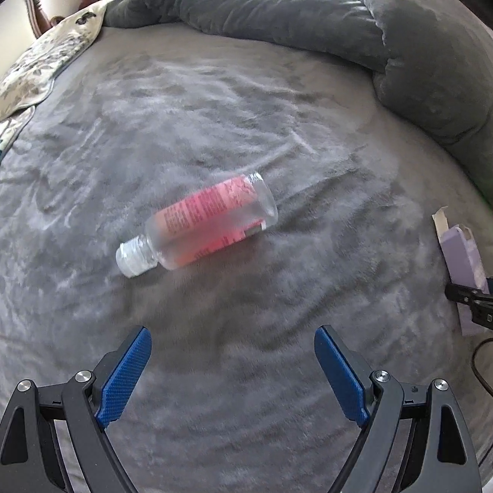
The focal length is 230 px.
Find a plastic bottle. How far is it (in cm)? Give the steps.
Location: (237, 208)
Endpoints: (181, 200), (206, 255)
Size in the image = √((206 - 181)² + (255 - 200)²) = 60 px
True size ≈ 4.3 cm
Depth = focal length · true size / size in the image = 230 · 4.3 / 60 = 16.5 cm
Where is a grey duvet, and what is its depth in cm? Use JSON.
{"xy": [161, 112], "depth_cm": 23.5}
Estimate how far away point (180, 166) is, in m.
0.211
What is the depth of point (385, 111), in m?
0.241
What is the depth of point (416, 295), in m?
0.173
